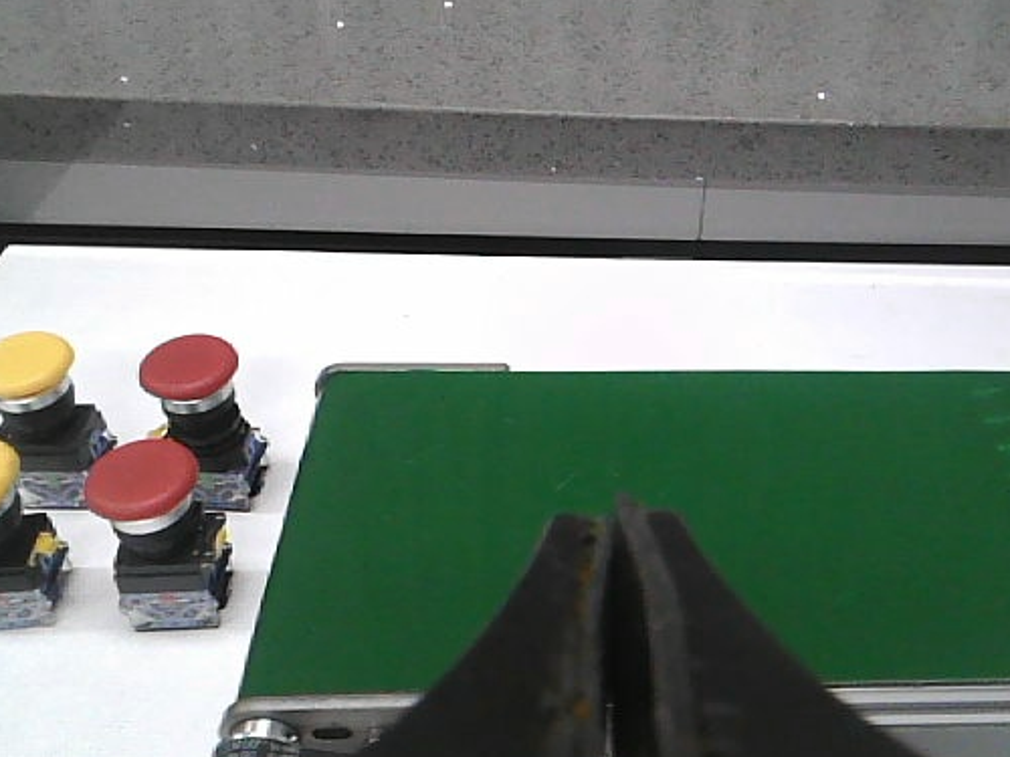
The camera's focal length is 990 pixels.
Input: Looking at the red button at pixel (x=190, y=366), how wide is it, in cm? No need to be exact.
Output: 4 cm
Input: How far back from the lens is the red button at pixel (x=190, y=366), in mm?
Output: 404 mm
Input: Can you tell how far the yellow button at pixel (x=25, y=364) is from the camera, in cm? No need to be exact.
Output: 40 cm
